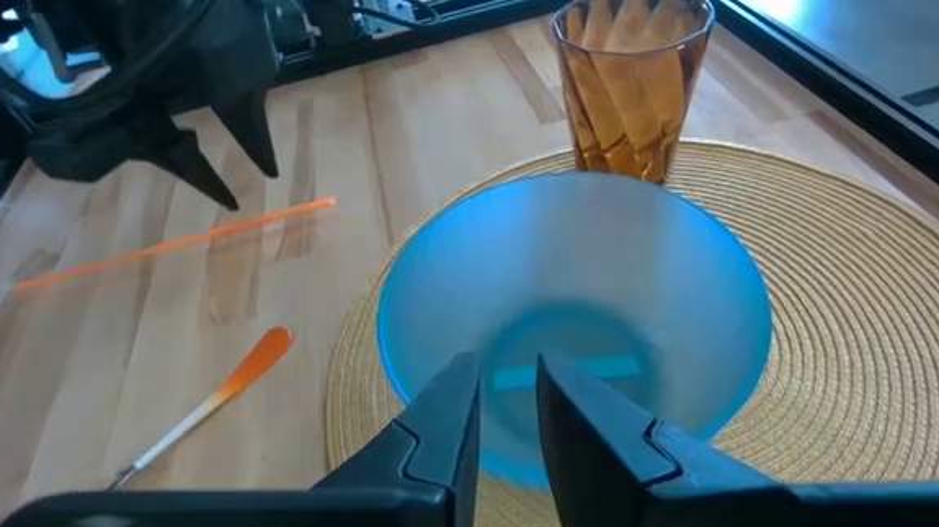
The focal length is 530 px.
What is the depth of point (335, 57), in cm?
57.1
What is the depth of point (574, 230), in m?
0.306
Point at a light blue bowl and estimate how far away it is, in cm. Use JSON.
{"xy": [577, 266], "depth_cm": 31.4}
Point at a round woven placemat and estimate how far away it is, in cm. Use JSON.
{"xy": [867, 408], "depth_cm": 25.1}
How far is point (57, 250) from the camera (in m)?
0.445
